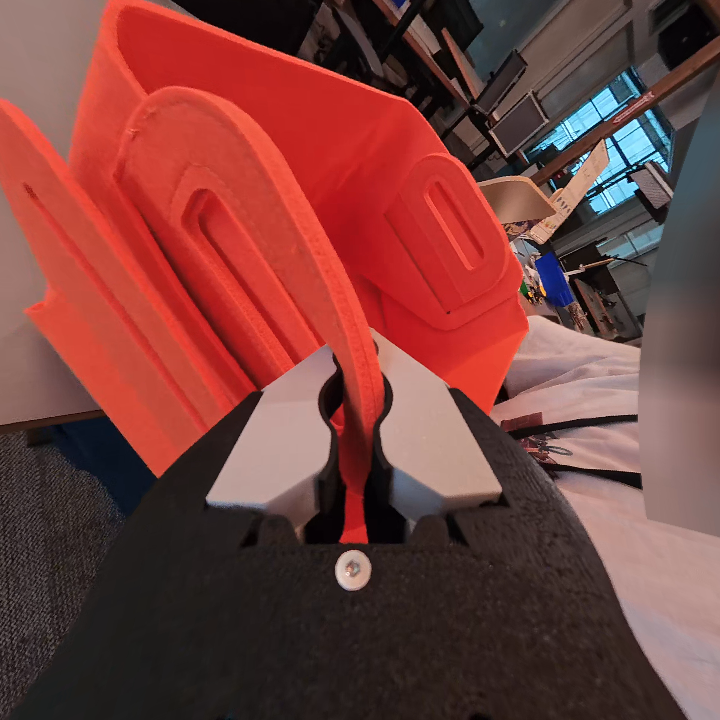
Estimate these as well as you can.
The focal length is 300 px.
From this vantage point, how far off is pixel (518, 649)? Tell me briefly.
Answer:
About 1.6 inches from the camera.
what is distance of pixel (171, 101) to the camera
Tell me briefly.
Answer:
Close to 3.7 inches.
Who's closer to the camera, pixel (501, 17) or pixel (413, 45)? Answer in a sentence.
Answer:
It's pixel (413, 45).
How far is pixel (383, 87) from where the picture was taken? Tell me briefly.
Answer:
124.5 inches, roughly.
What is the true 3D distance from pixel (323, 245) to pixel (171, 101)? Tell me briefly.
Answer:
Roughly 2.6 inches in a straight line.
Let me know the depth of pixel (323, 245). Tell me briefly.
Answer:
3.8 inches from the camera.
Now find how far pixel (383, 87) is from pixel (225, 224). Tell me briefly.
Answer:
approx 163.2 inches
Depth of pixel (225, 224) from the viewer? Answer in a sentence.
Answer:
It's about 4.7 inches away.
